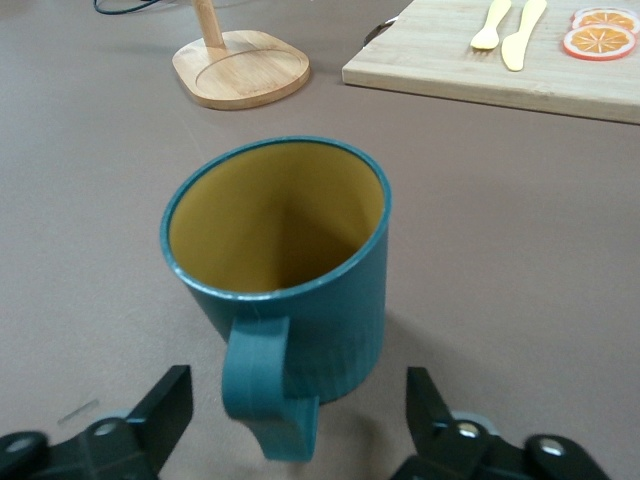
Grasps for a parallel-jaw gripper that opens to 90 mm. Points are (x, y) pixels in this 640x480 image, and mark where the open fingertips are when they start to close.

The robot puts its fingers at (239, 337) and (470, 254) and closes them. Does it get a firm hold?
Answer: No

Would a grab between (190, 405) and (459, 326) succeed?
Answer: No

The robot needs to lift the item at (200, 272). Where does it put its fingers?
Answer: [[176, 303], [397, 227]]

